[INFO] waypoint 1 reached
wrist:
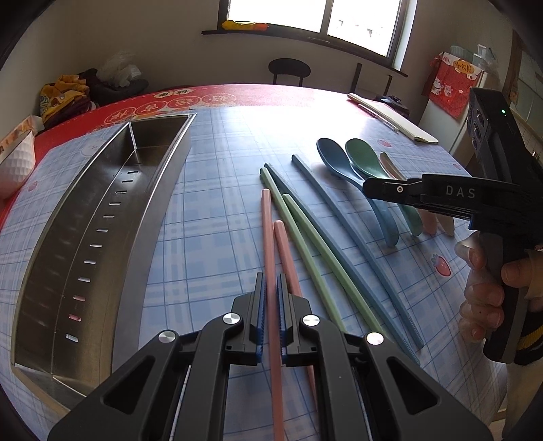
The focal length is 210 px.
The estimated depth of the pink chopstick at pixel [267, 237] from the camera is 0.152 m.
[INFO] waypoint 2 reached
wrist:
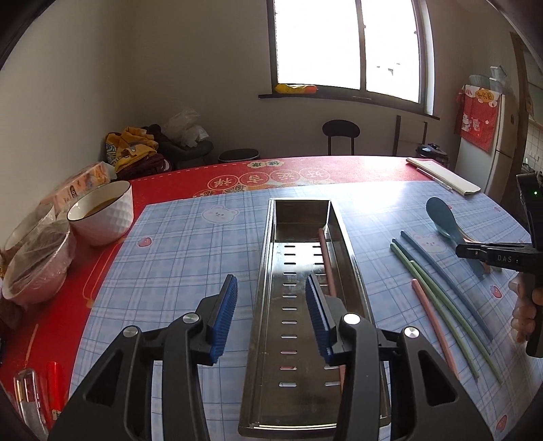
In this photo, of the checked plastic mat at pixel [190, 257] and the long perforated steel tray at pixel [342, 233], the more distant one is the checked plastic mat.
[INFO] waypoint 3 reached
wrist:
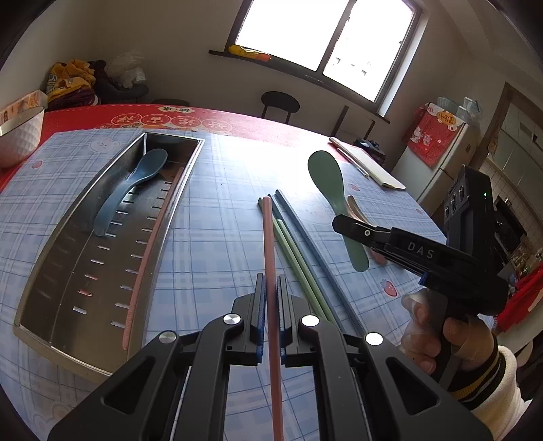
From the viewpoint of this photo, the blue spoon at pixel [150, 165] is 0.223 m away.
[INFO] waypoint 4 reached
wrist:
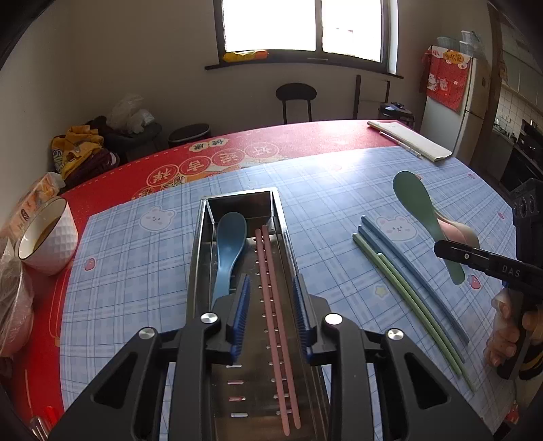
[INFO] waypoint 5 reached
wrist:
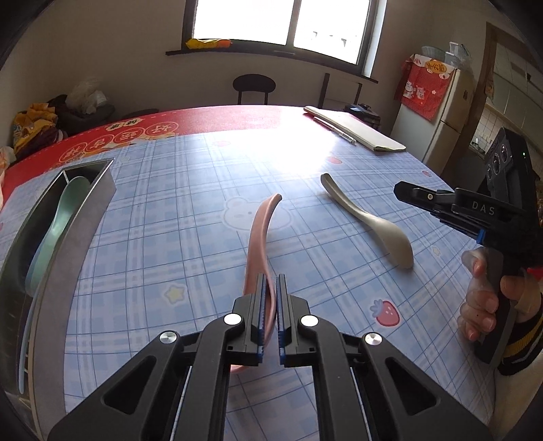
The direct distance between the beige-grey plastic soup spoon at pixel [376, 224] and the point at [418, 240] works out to 0.076 m.
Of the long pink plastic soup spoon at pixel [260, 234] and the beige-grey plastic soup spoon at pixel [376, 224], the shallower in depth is the long pink plastic soup spoon.
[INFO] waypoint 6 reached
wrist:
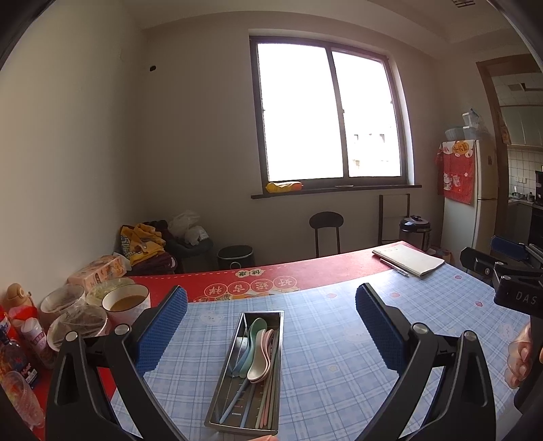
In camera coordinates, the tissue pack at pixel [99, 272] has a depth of 0.572 m.
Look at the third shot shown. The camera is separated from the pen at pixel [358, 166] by 0.524 m.
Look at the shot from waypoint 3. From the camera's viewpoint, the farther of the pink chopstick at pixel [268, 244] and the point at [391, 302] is the point at [391, 302].
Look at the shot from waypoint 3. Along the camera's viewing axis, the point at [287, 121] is 1.217 m out.
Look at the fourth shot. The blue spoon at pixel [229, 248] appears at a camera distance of 0.223 m.
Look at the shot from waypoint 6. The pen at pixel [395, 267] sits 0.608 m from the camera.
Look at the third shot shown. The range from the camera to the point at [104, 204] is 0.155 m.
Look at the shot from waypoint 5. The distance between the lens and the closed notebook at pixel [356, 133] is 0.427 m.
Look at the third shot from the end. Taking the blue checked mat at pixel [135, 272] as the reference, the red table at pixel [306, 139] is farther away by 0.245 m.
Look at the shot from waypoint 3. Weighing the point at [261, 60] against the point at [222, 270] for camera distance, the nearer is the point at [222, 270].
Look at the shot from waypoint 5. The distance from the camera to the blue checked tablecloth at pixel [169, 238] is 0.169 m.
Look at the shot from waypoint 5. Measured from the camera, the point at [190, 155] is 0.272 m away.
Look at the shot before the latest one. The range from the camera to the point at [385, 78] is 1.246 m.
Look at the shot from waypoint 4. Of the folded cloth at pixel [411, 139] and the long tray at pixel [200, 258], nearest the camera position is the long tray.
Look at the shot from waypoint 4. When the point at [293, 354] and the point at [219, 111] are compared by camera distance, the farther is the point at [219, 111].
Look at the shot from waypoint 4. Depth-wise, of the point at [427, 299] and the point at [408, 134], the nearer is the point at [427, 299].
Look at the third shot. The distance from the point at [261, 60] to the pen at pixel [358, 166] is 0.957 m.
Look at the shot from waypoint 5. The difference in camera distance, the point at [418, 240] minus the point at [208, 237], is 0.035 m.
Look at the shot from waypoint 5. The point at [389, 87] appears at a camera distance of 1.321 m.
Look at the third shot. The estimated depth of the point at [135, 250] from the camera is 0.155 m.
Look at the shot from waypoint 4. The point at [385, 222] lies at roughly 0.263 m from the camera.
